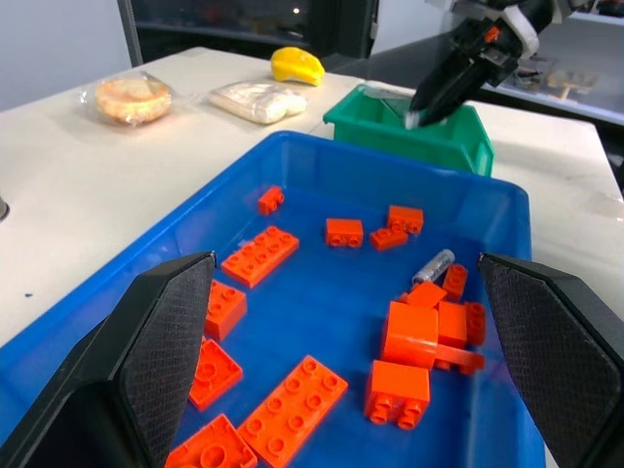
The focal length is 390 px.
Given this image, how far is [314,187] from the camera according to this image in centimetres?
37.9

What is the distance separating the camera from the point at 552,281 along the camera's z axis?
7.4 cm

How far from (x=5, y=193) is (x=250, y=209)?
0.252 metres

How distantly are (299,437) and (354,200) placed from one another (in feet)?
0.749

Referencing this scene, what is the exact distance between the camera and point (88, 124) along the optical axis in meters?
0.501

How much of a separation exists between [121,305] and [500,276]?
8.3cm

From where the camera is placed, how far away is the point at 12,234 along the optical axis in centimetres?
32.5

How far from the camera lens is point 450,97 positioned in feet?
1.151

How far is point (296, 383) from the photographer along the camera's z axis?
0.216 metres

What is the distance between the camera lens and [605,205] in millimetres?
430

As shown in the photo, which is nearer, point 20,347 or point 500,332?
point 500,332

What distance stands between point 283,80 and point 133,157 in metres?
0.343

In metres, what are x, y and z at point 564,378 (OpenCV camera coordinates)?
(0.045, 0.025, 0.067)

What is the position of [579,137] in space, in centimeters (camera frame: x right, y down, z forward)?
(41.7, -15.6, 58.6)

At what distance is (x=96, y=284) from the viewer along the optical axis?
203 mm

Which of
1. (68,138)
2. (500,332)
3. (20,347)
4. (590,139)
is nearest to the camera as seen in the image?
(500,332)

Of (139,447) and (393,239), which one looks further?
(393,239)

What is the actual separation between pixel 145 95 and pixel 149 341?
52.0cm

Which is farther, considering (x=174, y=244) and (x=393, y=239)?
(x=393, y=239)

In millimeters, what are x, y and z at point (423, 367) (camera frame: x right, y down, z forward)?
(66, 77, 227)

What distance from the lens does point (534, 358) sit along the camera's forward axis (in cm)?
7.6

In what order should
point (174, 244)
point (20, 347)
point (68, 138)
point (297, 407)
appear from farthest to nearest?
point (68, 138) → point (174, 244) → point (297, 407) → point (20, 347)

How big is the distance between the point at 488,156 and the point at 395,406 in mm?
332
